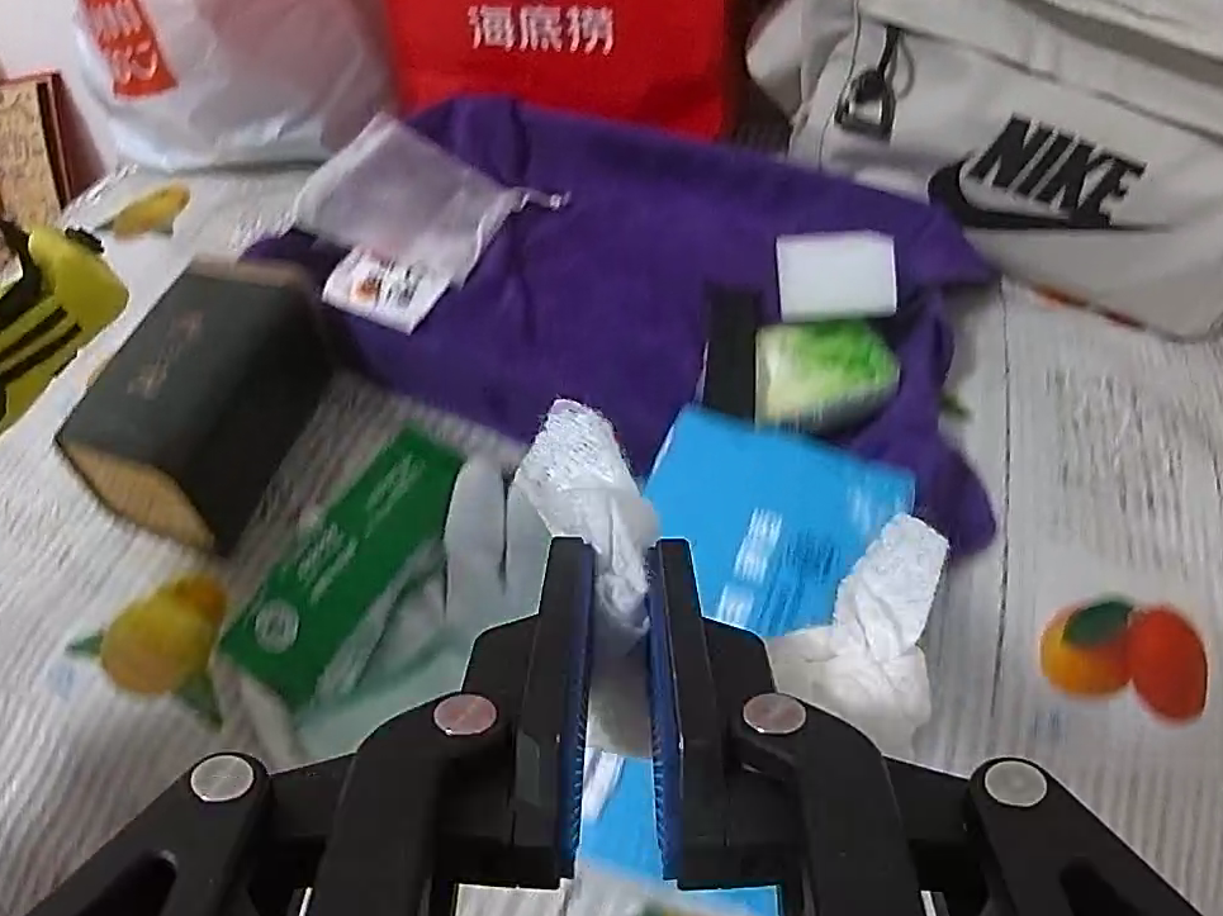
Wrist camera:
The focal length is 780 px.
further back: the crumpled white tissue seen at 591,490 or the grey Nike bag seen at 1047,110:
the grey Nike bag
the blue tissue pack seen at 768,528 depth value:
232 millimeters
nearer of the dark box seen at 198,402 and the white plastic bag seen at 185,9:
the dark box
direct distance the dark box seen at 198,402–the green packet seen at 337,579:
88 millimeters
depth order the green packet seen at 337,579 vs the white sponge seen at 838,275 - farther:
the white sponge
the purple cloth seen at 603,262 camera depth:
415 millimeters
